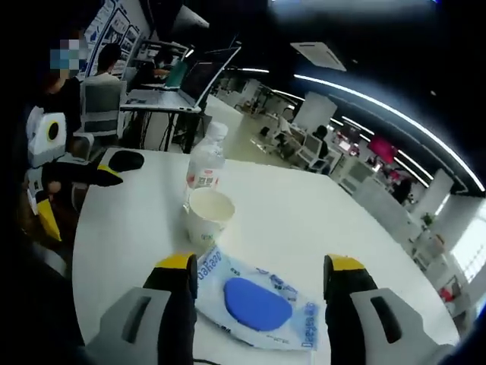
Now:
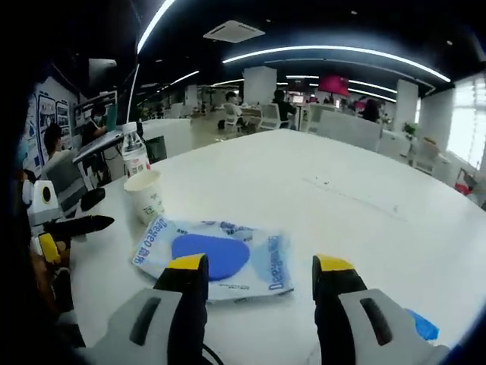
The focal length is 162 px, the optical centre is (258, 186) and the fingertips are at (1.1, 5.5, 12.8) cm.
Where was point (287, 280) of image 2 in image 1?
[317, 343]
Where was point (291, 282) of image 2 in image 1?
[318, 344]
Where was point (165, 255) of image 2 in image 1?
[217, 294]
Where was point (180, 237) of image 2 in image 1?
[233, 279]
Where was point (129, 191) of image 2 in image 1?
[195, 213]
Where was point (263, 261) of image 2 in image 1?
[300, 323]
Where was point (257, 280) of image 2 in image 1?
[295, 338]
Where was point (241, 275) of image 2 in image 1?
[283, 331]
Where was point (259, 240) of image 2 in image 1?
[300, 304]
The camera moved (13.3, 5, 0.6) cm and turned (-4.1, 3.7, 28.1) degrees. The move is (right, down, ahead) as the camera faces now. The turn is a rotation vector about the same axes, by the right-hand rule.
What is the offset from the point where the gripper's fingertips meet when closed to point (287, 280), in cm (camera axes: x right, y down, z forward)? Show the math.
In image 1: (317, 343)
Lens distortion: too large to triangulate
Estimated depth ≈ 15.0 cm
Right of the camera ≈ 3.2 cm
Down from the camera ≈ 10.1 cm
Offset = (right, down, depth) - fingertips = (3.2, 10.1, 15.0) - (1.1, 5.5, 12.8) = (2.1, 4.6, 2.2) cm
If I closed now, would that point be between the fingertips? no
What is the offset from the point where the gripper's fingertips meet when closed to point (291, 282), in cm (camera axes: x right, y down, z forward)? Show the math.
In image 1: (318, 344)
Lens distortion: too large to triangulate
Estimated depth ≈ 14.7 cm
Right of the camera ≈ 3.6 cm
Down from the camera ≈ 10.3 cm
Offset = (right, down, depth) - fingertips = (3.6, 10.3, 14.7) - (1.1, 5.5, 12.8) = (2.5, 4.8, 1.9) cm
If I closed now, would that point be between the fingertips? no
